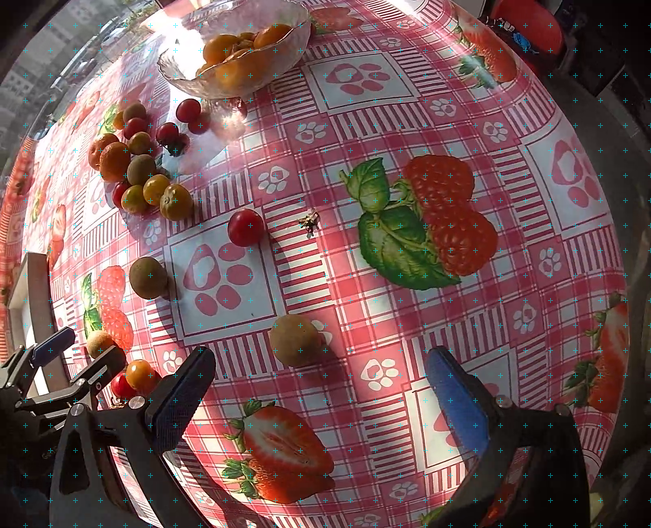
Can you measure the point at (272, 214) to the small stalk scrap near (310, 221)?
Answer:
1 inch
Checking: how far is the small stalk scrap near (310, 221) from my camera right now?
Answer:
Around 5 inches.
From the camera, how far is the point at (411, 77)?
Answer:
That's 5 inches.
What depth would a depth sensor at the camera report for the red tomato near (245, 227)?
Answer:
5 inches, roughly.
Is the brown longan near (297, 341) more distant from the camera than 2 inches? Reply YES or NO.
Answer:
YES.
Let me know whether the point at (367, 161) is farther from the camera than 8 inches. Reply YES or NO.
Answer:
NO.
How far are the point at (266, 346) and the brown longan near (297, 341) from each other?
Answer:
The distance is about 1 inch.
